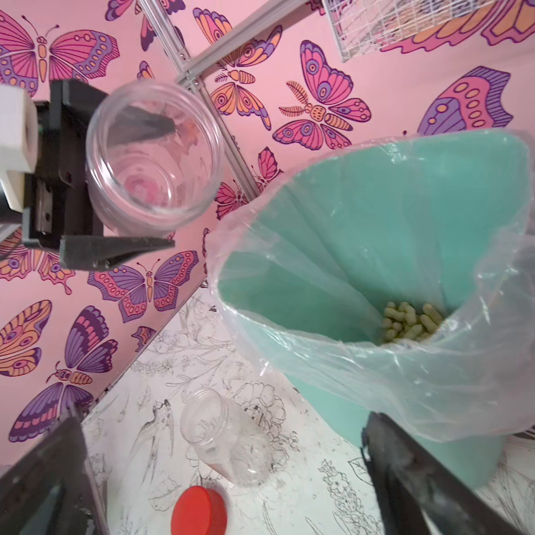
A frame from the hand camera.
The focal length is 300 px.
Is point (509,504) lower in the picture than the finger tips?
yes
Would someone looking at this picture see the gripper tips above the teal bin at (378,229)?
no
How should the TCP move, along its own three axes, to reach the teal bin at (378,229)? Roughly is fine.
right 181mm / down 39mm / forward 275mm
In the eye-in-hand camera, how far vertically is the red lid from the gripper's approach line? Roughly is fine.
down 351mm
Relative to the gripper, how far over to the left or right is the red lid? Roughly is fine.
left 31mm
